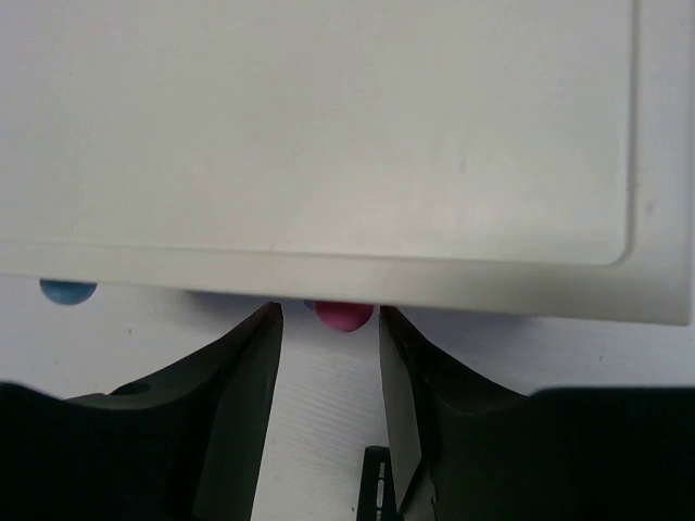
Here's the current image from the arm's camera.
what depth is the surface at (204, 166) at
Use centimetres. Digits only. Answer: 10.3
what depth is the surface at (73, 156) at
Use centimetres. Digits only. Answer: 11.4
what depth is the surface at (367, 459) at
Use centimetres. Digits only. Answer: 23.8
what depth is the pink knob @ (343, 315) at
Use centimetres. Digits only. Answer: 12.7
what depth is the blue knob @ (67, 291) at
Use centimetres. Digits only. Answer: 16.5
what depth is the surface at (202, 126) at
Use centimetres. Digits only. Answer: 10.3
